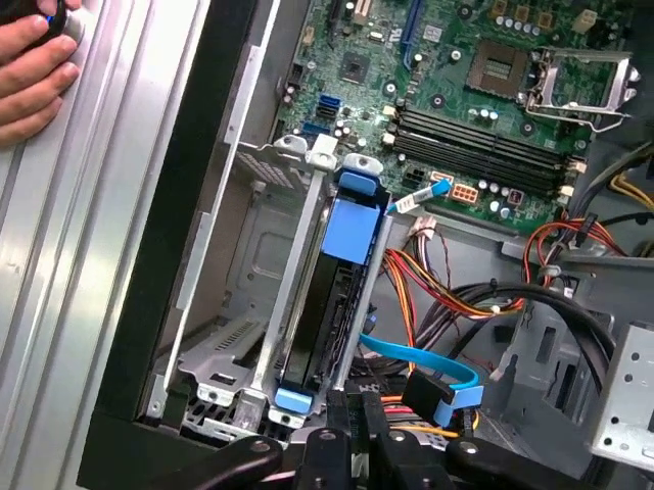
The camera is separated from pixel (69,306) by 353 mm.
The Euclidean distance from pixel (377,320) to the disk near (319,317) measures 157 mm.
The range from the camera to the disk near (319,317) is 191 mm.
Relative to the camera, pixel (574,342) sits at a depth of 325 mm.
